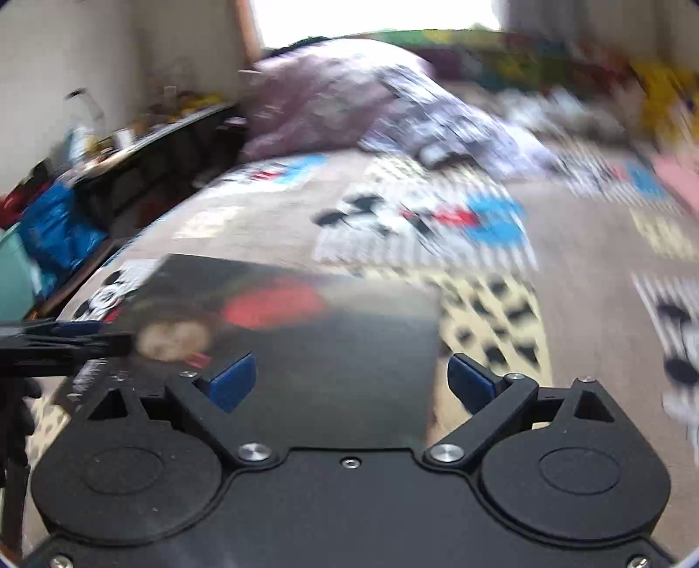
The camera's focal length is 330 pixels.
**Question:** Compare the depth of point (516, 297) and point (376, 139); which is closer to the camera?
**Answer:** point (516, 297)

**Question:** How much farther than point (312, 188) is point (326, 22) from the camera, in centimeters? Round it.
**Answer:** 49 cm

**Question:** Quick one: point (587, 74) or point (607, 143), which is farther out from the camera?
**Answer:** point (587, 74)

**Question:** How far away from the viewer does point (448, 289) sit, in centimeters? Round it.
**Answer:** 39 cm

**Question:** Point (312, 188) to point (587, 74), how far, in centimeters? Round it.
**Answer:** 139 cm

